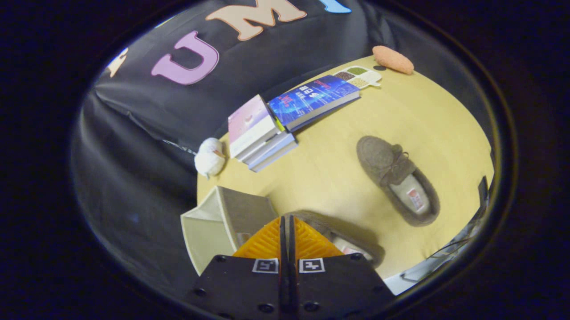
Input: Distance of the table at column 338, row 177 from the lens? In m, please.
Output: ~0.328 m.
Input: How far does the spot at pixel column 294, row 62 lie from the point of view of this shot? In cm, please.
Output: ~52.7 cm.
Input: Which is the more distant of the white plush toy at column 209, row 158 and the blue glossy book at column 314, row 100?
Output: The white plush toy.
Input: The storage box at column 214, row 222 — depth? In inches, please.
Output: ~14.4 in.
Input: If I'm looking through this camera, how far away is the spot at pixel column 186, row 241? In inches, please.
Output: ~9.5 in.
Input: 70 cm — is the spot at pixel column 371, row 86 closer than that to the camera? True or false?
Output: True.
